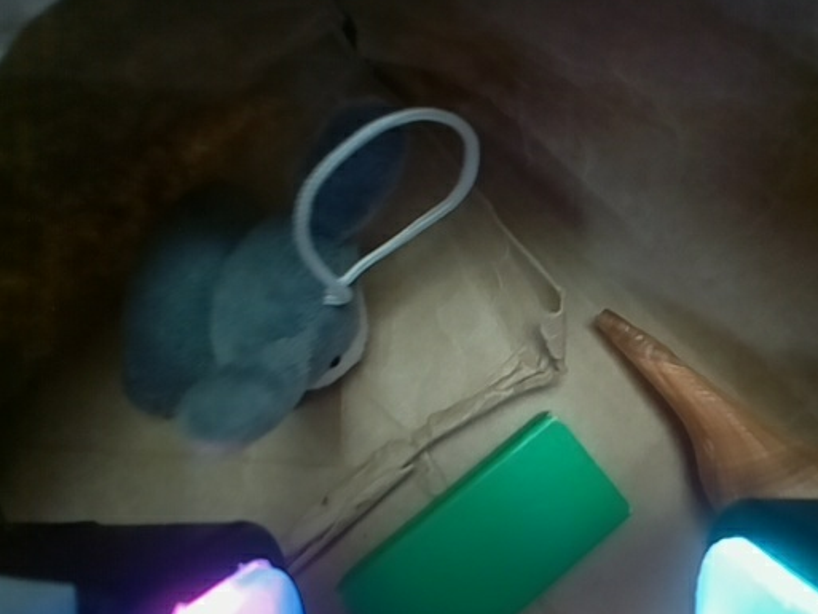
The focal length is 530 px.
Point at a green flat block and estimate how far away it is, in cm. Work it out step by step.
Pixel: (487, 549)
Edges: (439, 497), (528, 604)
Span in pixels = √((528 - 439)² + (604 - 497)²) = 139 px
Physical span ≈ 3.0 cm
Distance = focal length × physical span / span in pixels = 530 × 3.0 / 139 = 11.4 cm
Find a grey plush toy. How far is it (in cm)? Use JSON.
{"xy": [236, 322], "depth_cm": 9.0}
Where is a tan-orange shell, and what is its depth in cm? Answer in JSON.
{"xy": [723, 420], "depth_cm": 11.4}
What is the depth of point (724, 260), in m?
0.121
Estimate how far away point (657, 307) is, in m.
0.131
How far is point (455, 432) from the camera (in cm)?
12.9
